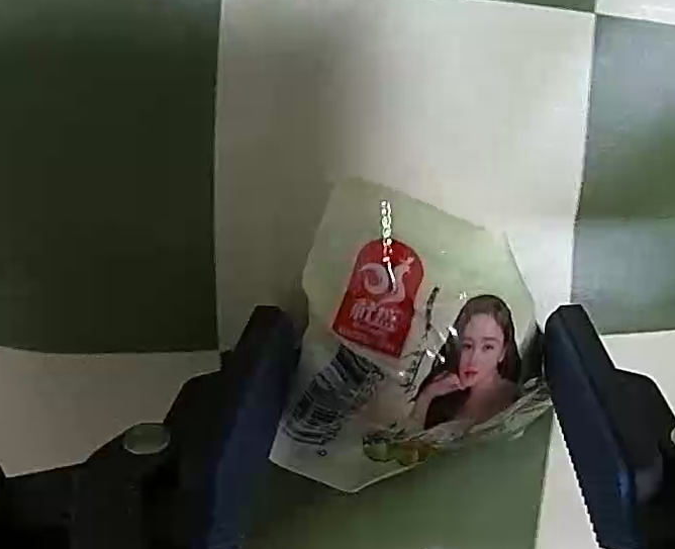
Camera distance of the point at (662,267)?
About 0.134 m
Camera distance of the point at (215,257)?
About 0.124 m
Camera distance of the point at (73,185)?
About 0.117 m
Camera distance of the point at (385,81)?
About 0.118 m
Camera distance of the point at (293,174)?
About 0.121 m
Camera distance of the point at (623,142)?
About 0.124 m
